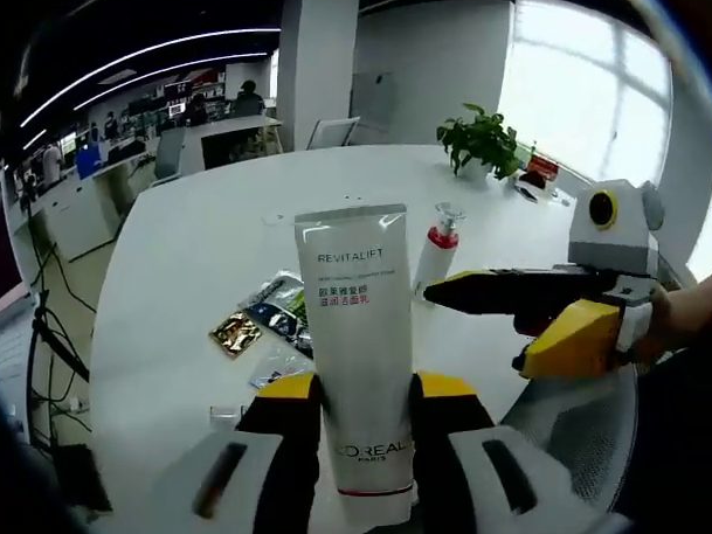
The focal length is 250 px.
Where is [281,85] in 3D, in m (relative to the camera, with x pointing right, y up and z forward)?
(-0.917, 2.204, 2.320)

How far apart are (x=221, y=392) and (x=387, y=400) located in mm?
264

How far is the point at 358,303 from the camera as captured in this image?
0.10m

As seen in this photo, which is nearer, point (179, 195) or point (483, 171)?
point (179, 195)

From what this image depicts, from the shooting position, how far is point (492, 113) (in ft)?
6.08

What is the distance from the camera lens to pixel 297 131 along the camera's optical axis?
8.194 ft

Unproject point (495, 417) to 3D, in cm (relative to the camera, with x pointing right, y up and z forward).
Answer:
(18.6, -20.3, 24.7)

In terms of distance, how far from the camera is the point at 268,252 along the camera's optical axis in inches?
18.58

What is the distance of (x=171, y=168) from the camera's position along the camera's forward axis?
1385 mm

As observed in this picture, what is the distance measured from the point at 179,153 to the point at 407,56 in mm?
2801

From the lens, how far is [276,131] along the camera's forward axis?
229.0cm

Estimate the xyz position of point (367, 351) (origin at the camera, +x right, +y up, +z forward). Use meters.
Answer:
(0.005, -0.035, 0.098)

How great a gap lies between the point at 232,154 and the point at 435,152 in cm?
300.8

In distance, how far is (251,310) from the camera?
0.36m

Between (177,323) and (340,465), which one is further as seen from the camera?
(177,323)

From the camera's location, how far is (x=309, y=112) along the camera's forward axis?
242.2cm

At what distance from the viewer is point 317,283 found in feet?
0.32

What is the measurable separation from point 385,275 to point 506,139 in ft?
3.52

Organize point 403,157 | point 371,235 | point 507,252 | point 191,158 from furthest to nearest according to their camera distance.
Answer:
point 191,158 → point 403,157 → point 507,252 → point 371,235

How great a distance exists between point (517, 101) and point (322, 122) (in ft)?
6.65

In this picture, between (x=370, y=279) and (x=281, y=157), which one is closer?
(x=370, y=279)

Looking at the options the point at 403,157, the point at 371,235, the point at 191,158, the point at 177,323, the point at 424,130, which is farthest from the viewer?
the point at 424,130

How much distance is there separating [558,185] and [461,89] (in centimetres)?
141.5
